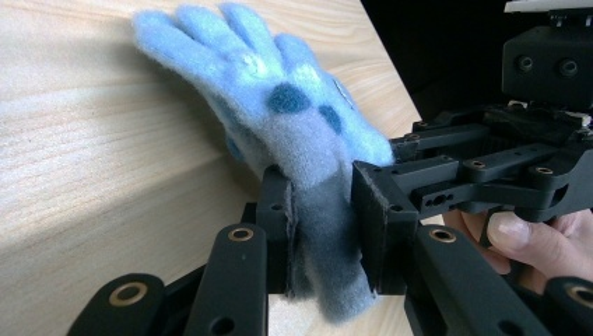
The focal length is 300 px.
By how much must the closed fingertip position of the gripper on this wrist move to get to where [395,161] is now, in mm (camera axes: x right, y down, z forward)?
(35, -10, 24)

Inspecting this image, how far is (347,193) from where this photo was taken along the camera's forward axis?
0.100 m

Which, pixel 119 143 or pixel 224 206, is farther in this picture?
pixel 224 206

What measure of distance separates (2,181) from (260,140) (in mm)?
69

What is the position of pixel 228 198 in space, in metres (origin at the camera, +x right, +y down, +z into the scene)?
(-0.029, 0.013, 0.129)

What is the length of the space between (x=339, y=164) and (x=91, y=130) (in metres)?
0.082

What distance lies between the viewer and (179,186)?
11.4cm

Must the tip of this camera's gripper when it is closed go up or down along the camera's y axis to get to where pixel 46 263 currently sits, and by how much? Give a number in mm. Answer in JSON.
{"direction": "down", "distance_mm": 18}

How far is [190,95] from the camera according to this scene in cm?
13.3

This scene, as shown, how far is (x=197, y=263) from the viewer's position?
4.28 inches

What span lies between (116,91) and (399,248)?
0.108 metres

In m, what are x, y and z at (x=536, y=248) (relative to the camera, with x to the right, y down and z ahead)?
(0.112, 0.037, 0.141)

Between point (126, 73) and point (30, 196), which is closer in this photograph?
point (30, 196)

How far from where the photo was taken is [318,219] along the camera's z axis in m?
0.091

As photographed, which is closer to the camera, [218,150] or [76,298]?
[76,298]

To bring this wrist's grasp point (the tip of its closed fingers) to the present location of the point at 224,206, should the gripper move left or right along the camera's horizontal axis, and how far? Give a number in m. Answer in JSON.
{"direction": "left", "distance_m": 0.040}

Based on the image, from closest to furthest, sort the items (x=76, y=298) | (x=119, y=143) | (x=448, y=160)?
(x=76, y=298), (x=119, y=143), (x=448, y=160)

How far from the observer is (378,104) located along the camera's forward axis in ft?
0.987

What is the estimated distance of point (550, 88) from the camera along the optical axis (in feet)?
0.496

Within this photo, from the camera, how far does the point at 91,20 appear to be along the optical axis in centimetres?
11.2

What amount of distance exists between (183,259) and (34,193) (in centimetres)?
4.7

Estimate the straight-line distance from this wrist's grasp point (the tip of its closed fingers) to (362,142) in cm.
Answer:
2.5

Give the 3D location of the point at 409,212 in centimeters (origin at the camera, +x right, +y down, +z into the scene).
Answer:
(2.6, 1.0, 7.1)

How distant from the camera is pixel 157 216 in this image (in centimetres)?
10.4

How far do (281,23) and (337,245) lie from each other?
0.179m

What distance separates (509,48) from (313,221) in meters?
0.151

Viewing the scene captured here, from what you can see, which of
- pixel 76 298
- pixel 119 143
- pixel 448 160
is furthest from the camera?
pixel 448 160
